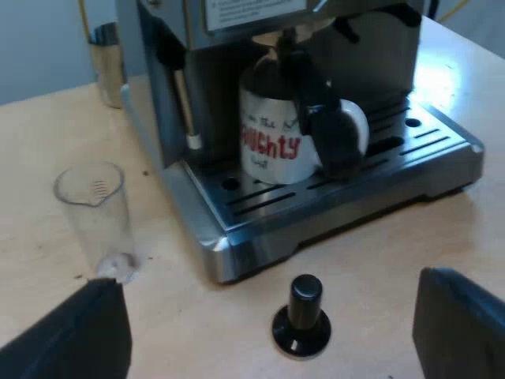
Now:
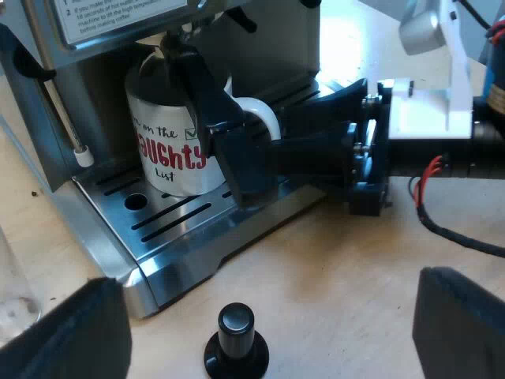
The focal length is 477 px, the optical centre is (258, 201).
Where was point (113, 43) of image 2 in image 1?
[242, 34]
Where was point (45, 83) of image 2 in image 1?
[176, 72]
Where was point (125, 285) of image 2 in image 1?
[214, 249]
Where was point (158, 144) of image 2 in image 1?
[259, 132]
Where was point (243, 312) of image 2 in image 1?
[314, 282]
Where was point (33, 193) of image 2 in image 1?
[144, 173]
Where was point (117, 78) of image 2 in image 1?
[232, 75]
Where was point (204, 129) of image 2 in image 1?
[304, 109]
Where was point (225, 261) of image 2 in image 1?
[301, 248]
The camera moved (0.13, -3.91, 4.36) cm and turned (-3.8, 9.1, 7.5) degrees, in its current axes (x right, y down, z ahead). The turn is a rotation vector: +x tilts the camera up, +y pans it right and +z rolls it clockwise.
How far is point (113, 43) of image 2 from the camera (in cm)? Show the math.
In image 1: (242, 34)
Lens distortion: small
Without the rotation = (242, 34) rotated by (3.8, -9.1, -7.5) degrees = (139, 2)
Parallax in y = 2 − 43 = -41 px
Pixels from centre = 2 − 201 = -199 px
Depth = (focal length × move down − pixels from centre × move ahead) ÷ parallax = (477 × (-3.91) − (-199) × 4.36) ÷ (-41) = (-1865.07 − (-867.64)) ÷ (-41) = -997.43 ÷ (-41) = 24.3 cm
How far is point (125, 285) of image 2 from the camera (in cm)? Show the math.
In image 1: (214, 249)
Lens distortion: small
Without the rotation = (214, 249) rotated by (3.8, -9.1, -7.5) degrees = (141, 229)
Parallax in y = 229 − 285 = -56 px
Pixels from centre = 229 − 201 = 28 px
Depth = (focal length × move down − pixels from centre × move ahead) ÷ parallax = (477 × (-3.91) − 28 × 4.36) ÷ (-56) = (-1865.07 − 122.08) ÷ (-56) = -1987.15 ÷ (-56) = 35.5 cm
